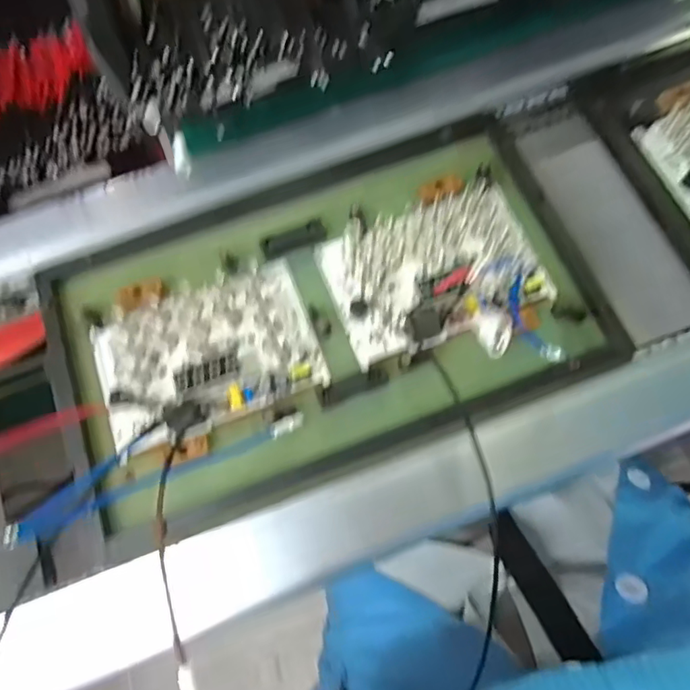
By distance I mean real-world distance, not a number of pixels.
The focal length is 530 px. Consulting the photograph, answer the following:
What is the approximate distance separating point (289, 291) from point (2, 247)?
0.728 feet

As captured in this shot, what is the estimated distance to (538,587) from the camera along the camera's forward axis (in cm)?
36.4

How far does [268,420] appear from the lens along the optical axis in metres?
0.314

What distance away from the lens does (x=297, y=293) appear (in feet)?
1.168

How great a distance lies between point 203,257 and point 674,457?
106.6 cm

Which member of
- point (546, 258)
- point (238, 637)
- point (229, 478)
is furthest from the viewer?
point (238, 637)

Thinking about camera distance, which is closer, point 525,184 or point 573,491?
point 525,184

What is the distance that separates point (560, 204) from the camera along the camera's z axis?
517 millimetres

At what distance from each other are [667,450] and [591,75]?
2.931ft

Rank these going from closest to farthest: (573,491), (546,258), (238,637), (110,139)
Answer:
(546,258) < (110,139) < (573,491) < (238,637)

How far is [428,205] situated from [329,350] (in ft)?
0.392

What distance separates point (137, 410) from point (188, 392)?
0.039 m

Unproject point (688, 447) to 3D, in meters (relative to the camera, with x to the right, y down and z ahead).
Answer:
(0.710, 0.211, 1.091)

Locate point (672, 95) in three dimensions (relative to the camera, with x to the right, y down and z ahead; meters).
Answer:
(0.239, -0.182, 0.385)

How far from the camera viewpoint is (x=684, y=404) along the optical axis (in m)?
0.378

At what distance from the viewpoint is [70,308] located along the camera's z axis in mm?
350

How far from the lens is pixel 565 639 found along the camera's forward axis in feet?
1.130

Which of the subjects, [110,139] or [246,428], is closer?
[246,428]

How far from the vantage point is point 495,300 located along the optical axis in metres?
0.342

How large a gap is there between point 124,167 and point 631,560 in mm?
489

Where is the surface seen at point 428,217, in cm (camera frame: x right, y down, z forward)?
(5.7, -8.6, 35.8)

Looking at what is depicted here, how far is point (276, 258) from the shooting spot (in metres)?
0.361

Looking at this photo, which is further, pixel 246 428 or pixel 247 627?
pixel 247 627
